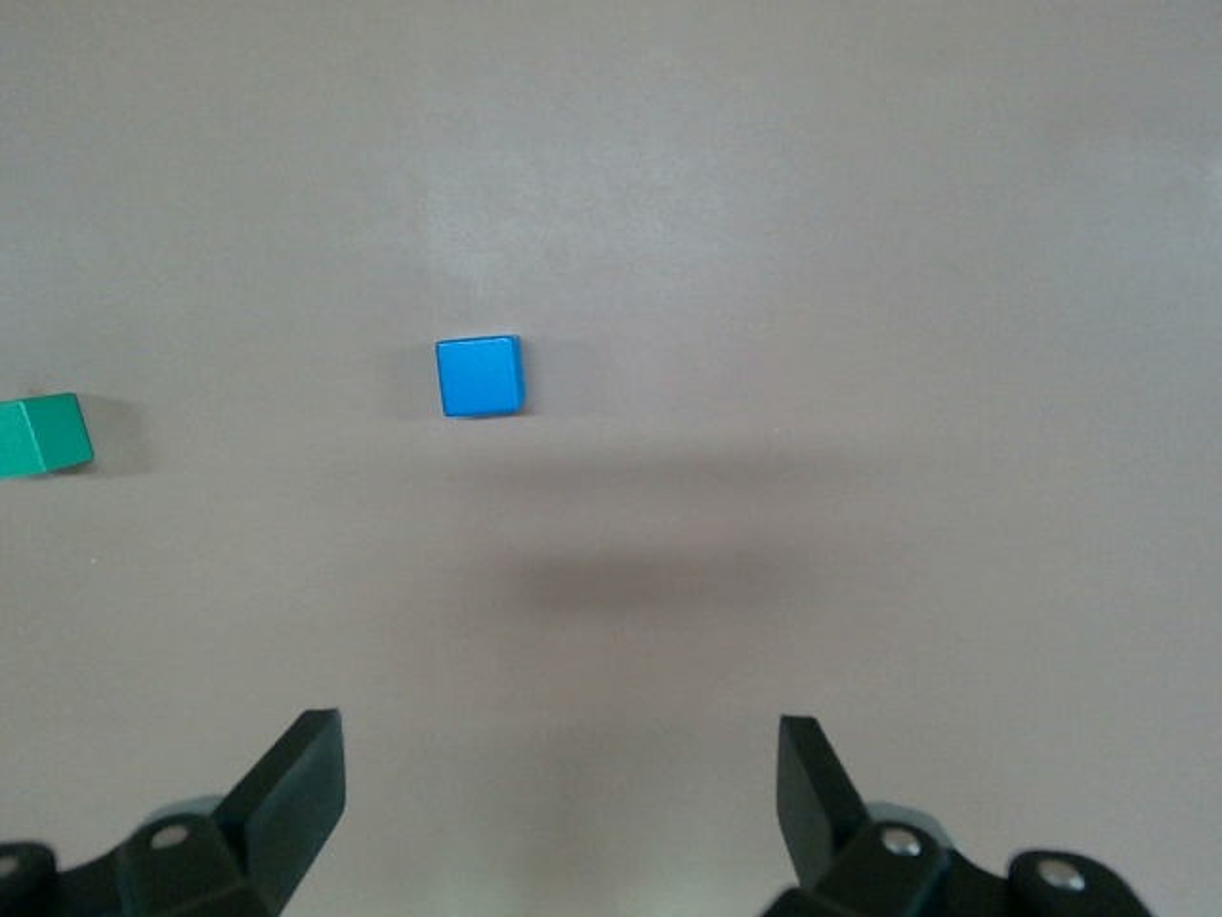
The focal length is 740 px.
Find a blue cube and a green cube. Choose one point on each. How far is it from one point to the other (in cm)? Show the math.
Blue cube: pixel (480, 377), depth ≈ 48.8 cm
Green cube: pixel (44, 434), depth ≈ 49.5 cm
Difference in the image plane ≈ 29.9 cm
Depth difference = 49.5 − 48.8 = 0.7 cm
Straight-line distance = √(difference in the image plane² + depth difference²) = √(29.9² + 0.7²) = 29.9 cm
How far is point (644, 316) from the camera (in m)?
0.52
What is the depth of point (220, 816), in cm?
11.5
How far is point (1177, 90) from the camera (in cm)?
50.0
